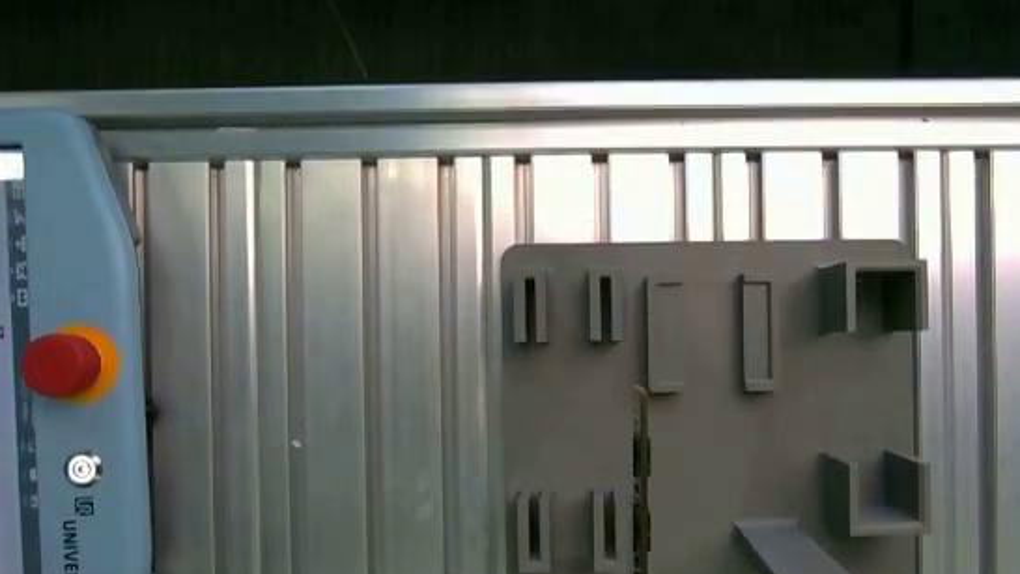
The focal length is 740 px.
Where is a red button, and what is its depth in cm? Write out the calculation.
Pixel: (60, 363)
Edges: (62, 335), (62, 397)
Span in the image = 397 - 335 = 62 px
Actual span: about 2.8 cm
Distance from the camera = focal length * actual span / span in the image = 740 * 2.8 / 62 = 33.4 cm
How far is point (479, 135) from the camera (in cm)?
37.9
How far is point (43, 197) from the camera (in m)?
0.344
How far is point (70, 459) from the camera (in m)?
0.345
